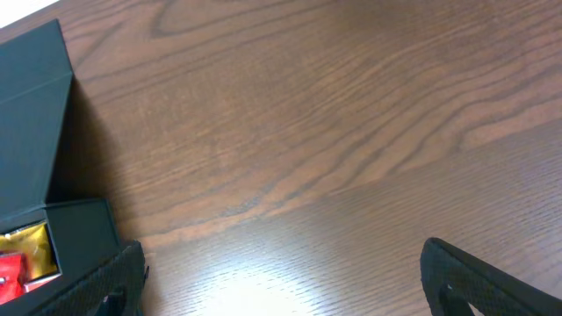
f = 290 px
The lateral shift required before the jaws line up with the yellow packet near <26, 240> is 300 millimeters to the left.
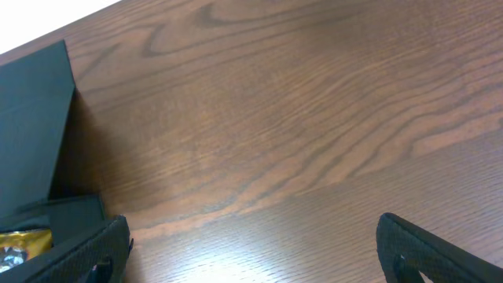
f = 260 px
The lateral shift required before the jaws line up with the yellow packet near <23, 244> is 298 millimeters to the left.
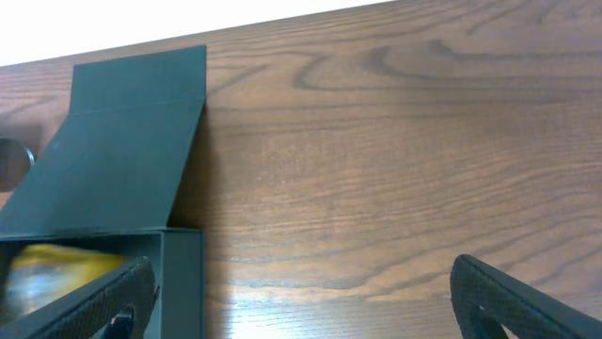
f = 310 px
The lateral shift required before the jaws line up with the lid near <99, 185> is 216 millimeters to the left.
